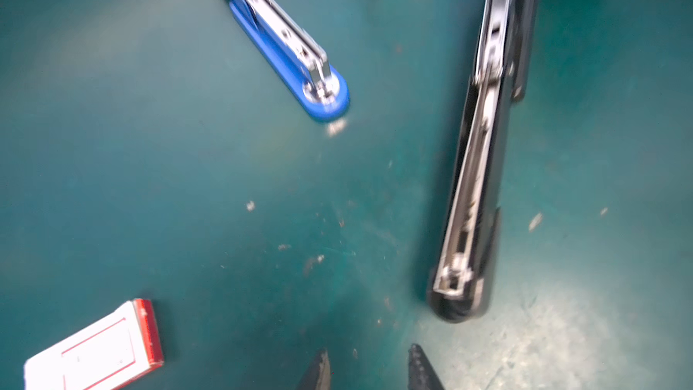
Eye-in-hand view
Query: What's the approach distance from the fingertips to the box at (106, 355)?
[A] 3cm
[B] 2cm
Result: A
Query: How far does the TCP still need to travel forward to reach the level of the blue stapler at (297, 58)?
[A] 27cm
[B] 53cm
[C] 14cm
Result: C
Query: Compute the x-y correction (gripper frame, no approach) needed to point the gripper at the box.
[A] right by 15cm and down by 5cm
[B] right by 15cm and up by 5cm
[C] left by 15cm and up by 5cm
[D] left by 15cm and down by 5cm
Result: D
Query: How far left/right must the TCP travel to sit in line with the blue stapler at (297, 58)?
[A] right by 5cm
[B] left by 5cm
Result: B
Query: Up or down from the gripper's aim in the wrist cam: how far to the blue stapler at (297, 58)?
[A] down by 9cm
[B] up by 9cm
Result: B
